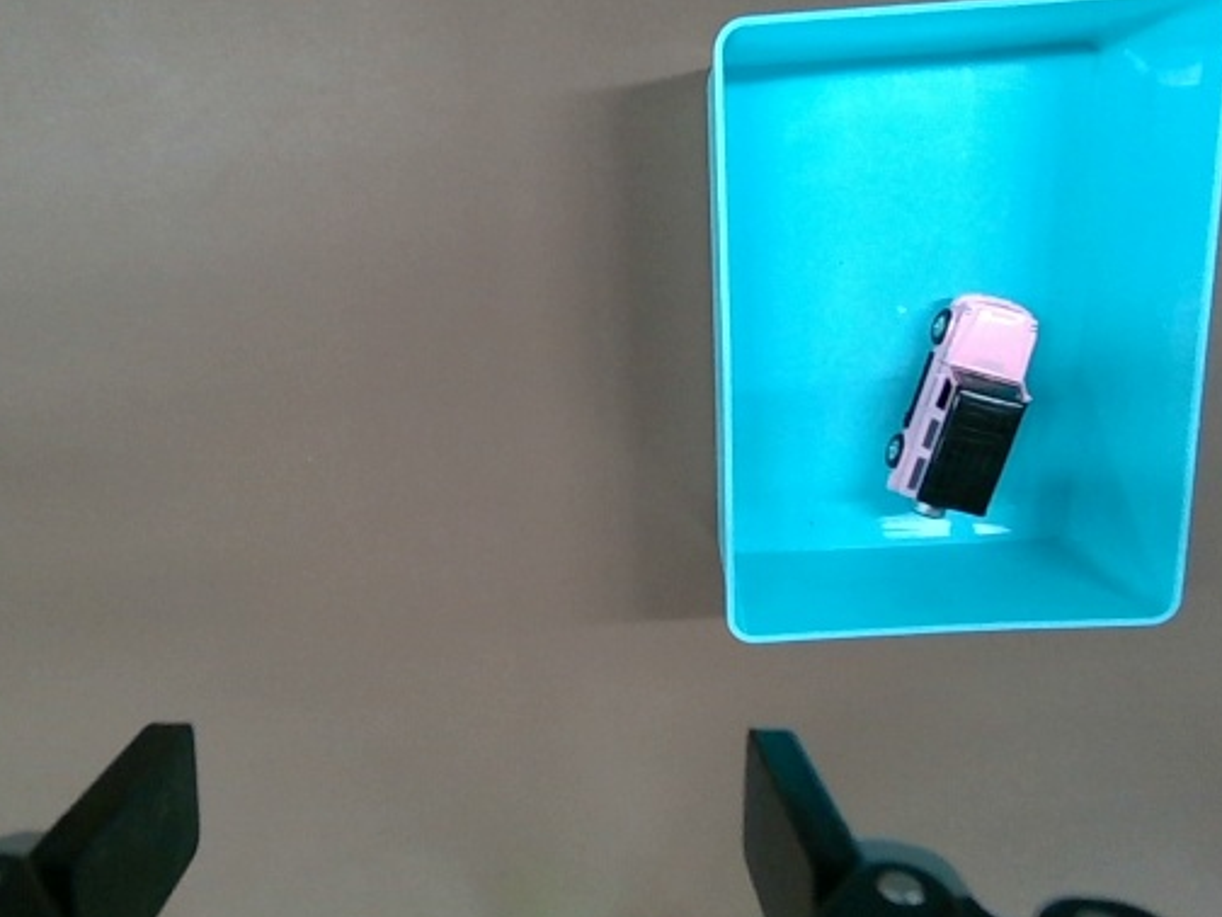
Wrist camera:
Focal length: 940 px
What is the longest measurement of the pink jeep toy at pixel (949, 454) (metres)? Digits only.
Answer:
0.120
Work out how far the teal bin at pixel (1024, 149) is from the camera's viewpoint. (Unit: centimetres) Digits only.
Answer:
49.3
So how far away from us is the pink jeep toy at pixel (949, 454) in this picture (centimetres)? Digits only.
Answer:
49.6
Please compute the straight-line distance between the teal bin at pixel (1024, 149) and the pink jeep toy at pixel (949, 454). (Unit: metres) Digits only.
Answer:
0.167
